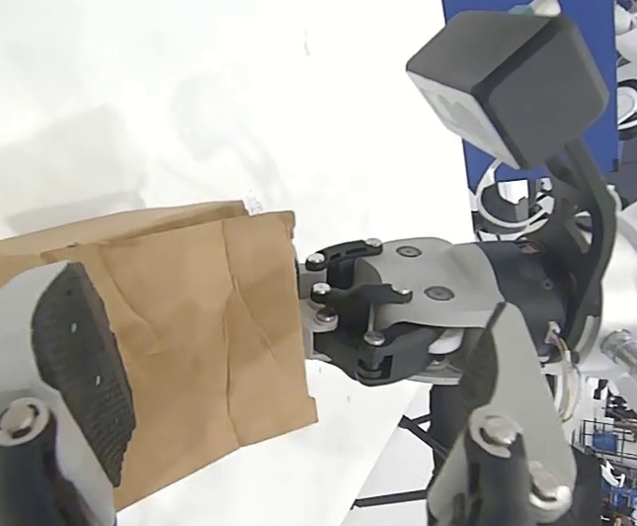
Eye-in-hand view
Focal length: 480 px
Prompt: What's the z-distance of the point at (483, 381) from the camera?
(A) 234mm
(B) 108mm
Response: B

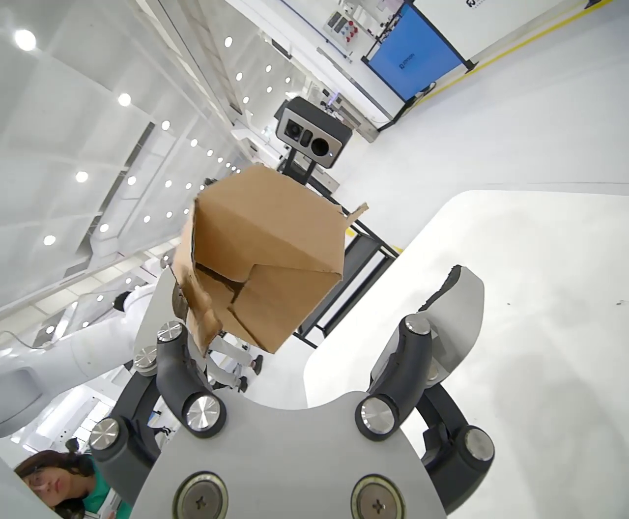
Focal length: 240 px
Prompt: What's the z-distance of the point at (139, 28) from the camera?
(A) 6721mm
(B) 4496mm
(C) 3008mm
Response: C

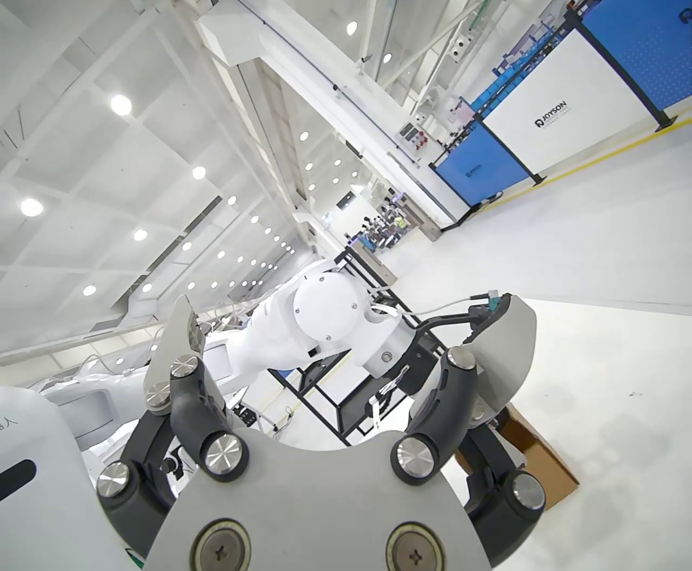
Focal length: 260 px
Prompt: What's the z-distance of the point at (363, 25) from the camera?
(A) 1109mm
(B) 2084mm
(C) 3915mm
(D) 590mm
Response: C

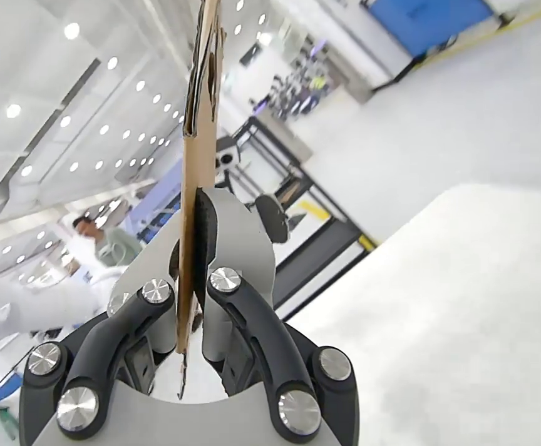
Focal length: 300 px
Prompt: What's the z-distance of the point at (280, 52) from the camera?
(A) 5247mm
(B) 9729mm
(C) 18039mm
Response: A

